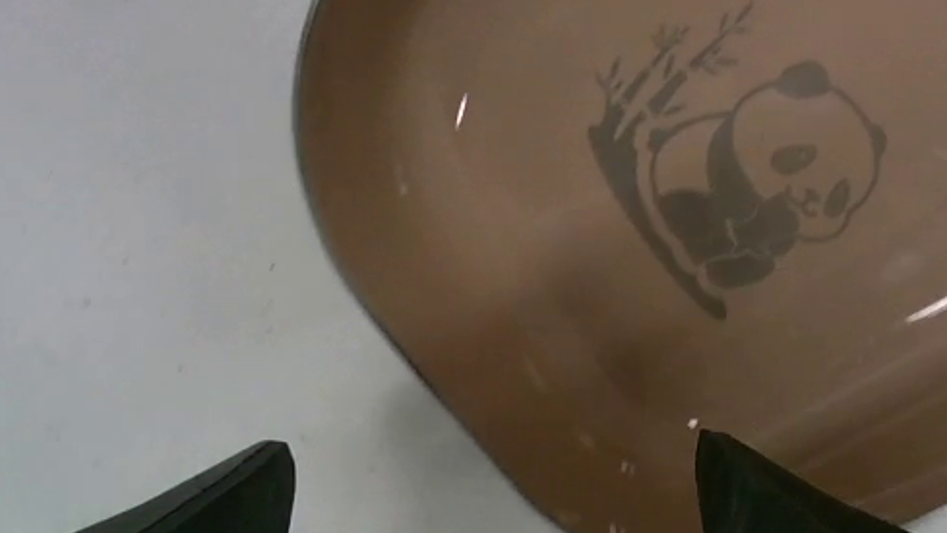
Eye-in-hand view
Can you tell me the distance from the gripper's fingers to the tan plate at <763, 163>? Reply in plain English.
Estimated at 8.0 centimeters.

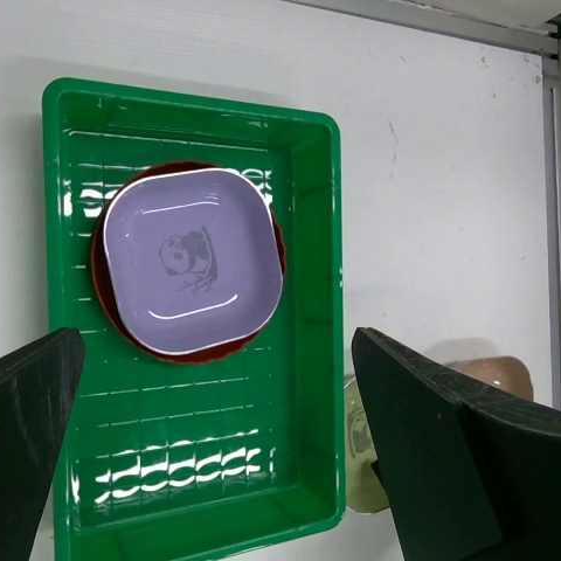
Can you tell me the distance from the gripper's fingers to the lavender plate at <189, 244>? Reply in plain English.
Estimated at 25.1 centimeters.

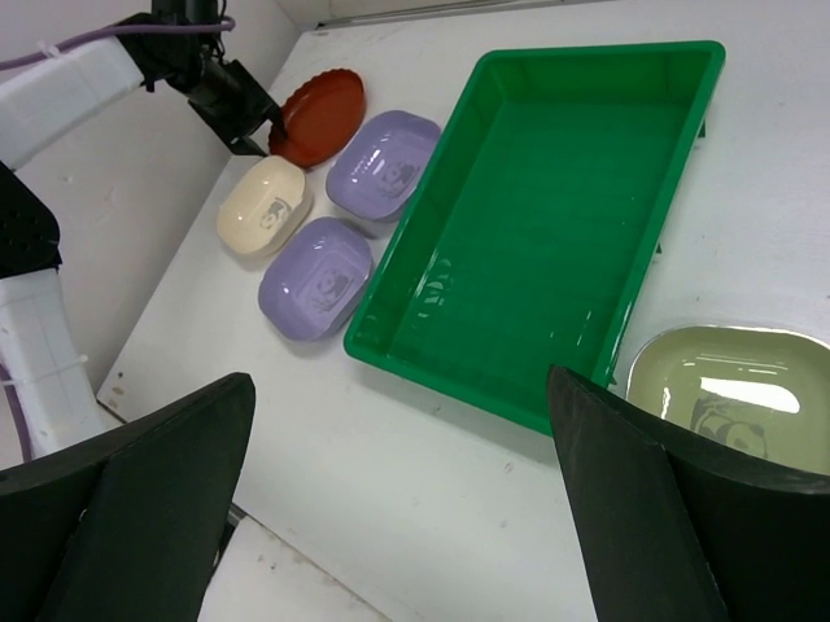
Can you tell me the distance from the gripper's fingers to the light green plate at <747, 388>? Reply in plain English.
Estimated at 34.1 centimeters.

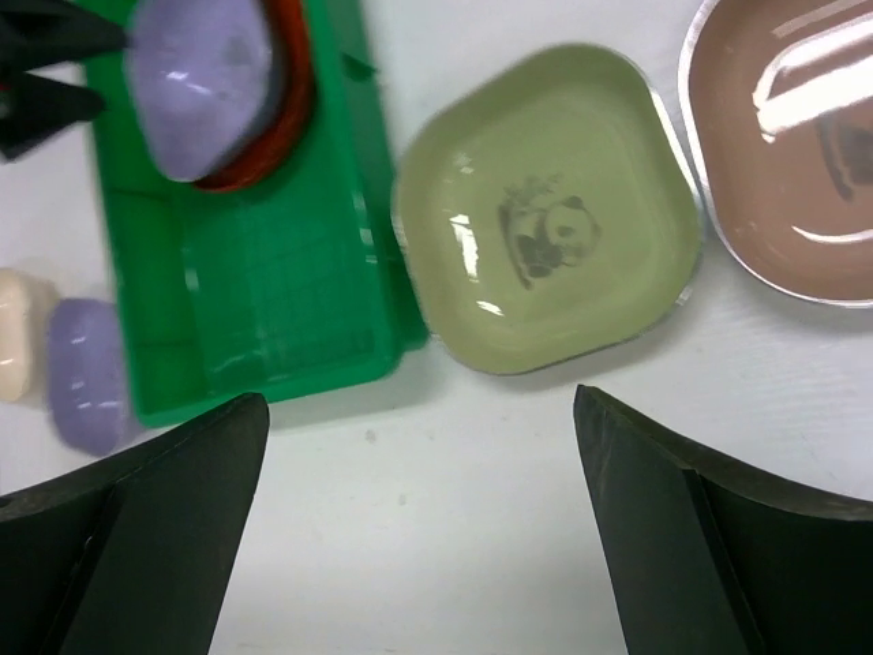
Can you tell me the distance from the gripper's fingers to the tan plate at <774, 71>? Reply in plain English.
Estimated at 21.5 centimeters.

